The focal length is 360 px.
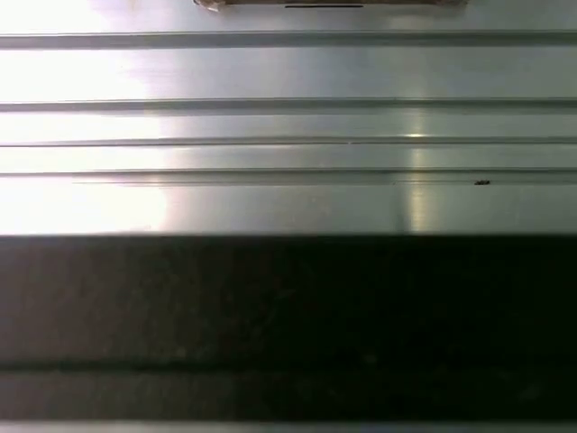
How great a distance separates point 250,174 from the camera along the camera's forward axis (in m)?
0.209

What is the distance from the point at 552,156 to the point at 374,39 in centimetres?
12.4

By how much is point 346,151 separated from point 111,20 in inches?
6.12

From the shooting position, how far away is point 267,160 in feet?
0.675

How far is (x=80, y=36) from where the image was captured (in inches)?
8.04

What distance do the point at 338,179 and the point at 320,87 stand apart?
5.4 cm

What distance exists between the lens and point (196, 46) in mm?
204

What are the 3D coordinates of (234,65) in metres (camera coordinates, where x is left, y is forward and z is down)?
(0.030, 0.203, -0.088)

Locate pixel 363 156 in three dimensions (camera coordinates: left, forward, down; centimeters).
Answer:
(-4.4, 20.6, -3.7)

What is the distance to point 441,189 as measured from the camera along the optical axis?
207 millimetres

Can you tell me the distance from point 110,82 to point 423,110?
0.590 feet

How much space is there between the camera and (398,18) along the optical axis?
203 mm

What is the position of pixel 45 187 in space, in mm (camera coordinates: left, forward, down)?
(140, 205, -19)

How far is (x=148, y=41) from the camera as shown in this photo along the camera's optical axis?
204 mm

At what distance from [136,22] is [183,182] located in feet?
0.316

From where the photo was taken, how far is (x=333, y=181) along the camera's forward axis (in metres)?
0.208

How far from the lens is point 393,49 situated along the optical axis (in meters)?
0.203

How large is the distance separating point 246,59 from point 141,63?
0.060 m
